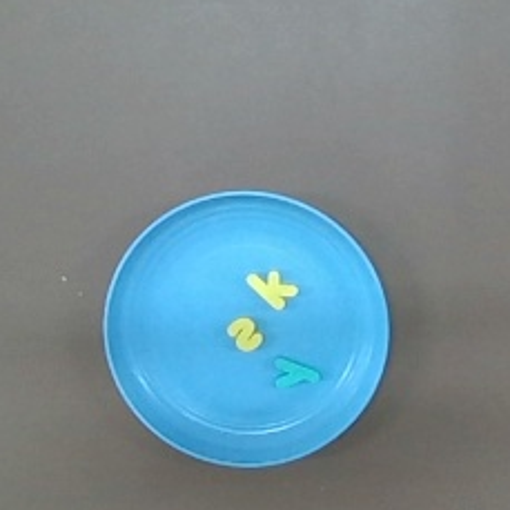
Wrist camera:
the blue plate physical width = 8 inches
